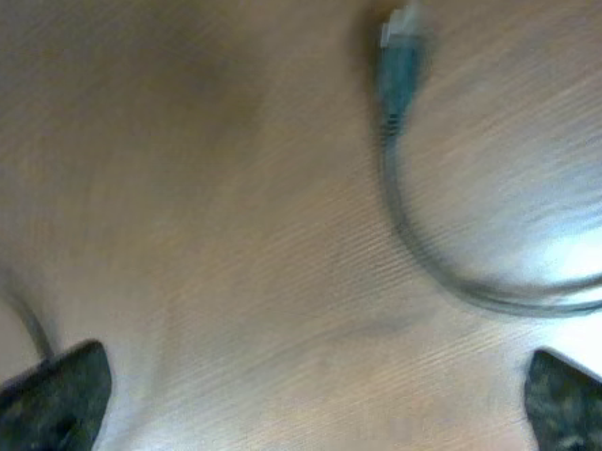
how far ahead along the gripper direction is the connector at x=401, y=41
Approximately 0.133 meters.
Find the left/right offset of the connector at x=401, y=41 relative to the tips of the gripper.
Right by 0.034 meters.
